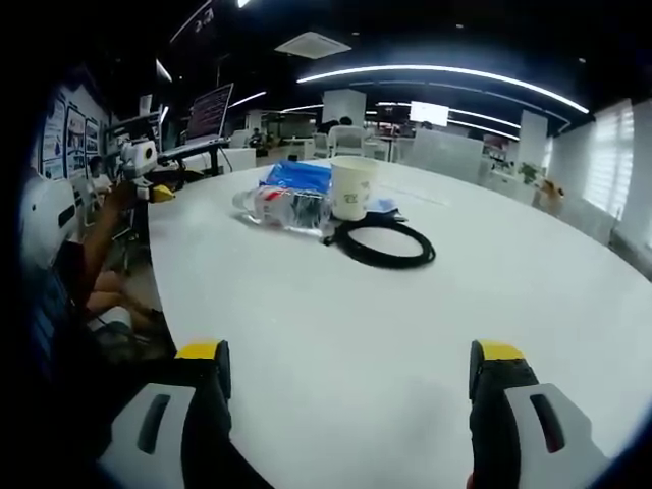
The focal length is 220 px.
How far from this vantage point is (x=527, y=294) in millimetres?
217

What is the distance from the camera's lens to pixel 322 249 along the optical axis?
283mm

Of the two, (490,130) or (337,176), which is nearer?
(337,176)

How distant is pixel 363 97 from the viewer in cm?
404.8

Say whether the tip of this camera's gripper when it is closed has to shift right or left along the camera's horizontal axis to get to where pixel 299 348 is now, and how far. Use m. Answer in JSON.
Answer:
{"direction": "left", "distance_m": 0.045}

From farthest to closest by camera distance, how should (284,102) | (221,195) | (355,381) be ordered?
(284,102) > (221,195) > (355,381)

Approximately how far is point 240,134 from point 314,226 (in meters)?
2.601

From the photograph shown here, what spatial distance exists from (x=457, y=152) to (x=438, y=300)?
1140 millimetres

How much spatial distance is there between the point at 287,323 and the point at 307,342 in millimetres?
26

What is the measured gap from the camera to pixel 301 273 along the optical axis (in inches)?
9.19

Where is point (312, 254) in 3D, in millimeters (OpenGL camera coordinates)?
(-40, -6, -269)

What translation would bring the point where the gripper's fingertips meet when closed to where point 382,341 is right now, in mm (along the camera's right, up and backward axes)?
(20, -19, -35)

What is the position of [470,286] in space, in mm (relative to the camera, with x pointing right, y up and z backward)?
(154, -46, -231)

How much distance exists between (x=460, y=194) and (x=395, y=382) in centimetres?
76.3

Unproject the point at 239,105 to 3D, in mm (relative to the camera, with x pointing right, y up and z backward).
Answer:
(-2656, 3678, -4166)

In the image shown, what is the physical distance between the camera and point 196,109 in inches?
26.75

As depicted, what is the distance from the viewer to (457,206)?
544mm

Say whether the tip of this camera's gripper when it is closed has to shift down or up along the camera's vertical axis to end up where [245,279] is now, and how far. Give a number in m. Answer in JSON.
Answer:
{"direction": "up", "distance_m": 0.023}

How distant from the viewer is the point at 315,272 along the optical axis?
23.7 centimetres

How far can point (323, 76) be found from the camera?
3.390 meters

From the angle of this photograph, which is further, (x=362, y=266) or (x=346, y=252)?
(x=346, y=252)

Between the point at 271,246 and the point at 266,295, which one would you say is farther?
the point at 271,246

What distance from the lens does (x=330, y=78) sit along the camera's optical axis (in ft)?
11.871

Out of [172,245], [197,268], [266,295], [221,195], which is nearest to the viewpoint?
[266,295]

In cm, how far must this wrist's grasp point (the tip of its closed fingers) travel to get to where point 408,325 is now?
6.9

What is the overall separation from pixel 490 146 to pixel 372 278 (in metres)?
5.403

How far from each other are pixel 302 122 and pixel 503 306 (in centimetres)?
567.1
